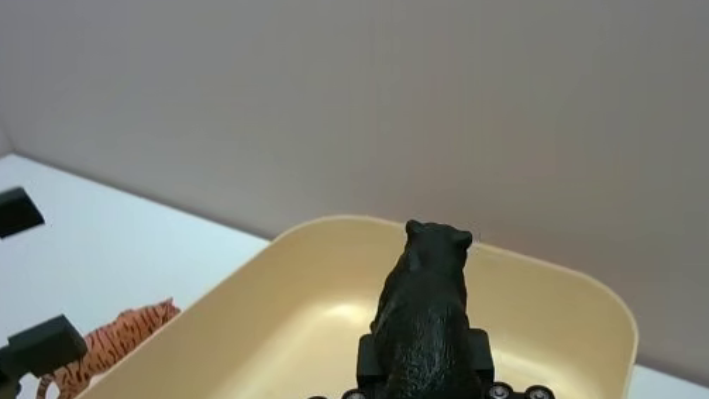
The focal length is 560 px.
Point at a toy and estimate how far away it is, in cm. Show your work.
Position in the image: (426, 309)
Edge pixels: (376, 345), (469, 338)
Span in pixels = sqrt((469 - 376)^2 + (345 - 338)^2) = 93 px
True span ≈ 2.6 cm
Depth = focal length * true span / span in pixels = 560 * 2.6 / 93 = 15.7 cm
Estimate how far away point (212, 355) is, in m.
0.352
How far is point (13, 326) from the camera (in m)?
0.454
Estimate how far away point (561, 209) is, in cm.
35.2
